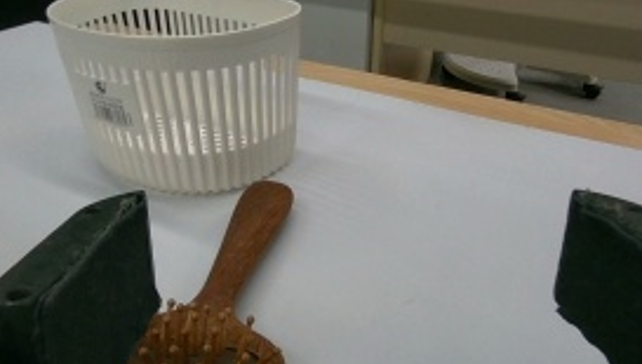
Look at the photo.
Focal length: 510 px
1. I need to know which is nearer the camera, the spot at pixel (360, 83) or the spot at pixel (149, 12).
the spot at pixel (149, 12)
2. how far apart the spot at pixel (130, 55) and the spot at pixel (360, 83)
Spell it out.
thirty-one centimetres
3. How far from the spot at pixel (151, 123) is the spot at pixel (102, 172)? Spell it out.
eight centimetres
4. In terms of depth, which comes first from the camera: the spot at pixel (433, 290) or the spot at pixel (633, 238)?
the spot at pixel (633, 238)
5. Out of the spot at pixel (102, 172) and the spot at pixel (151, 123), which is closer in?
the spot at pixel (151, 123)
6. Would you say the spot at pixel (130, 55) lies more than 12 centimetres from where the camera is? Write 1 for yes and 0 for no.
1
7. Now find how far the spot at pixel (433, 290) is from the spot at pixel (149, 12). Spell it out.
twenty-eight centimetres
